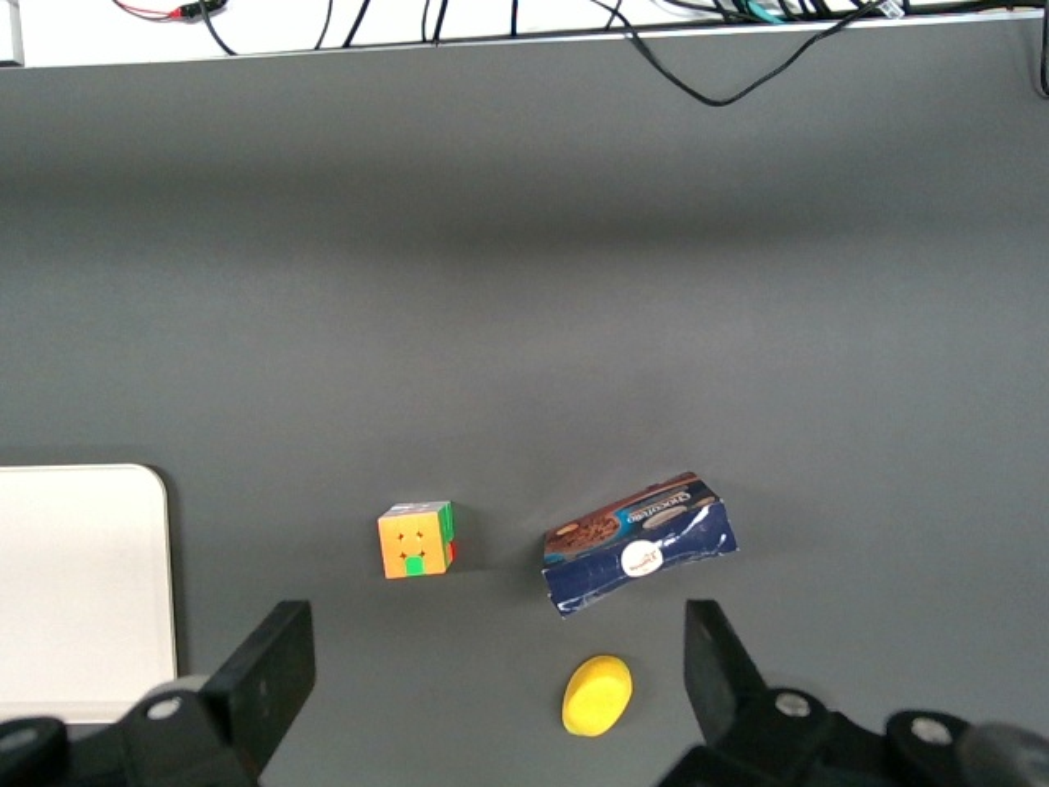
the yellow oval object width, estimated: 6.1cm
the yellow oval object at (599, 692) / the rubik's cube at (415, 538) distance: 22.6cm
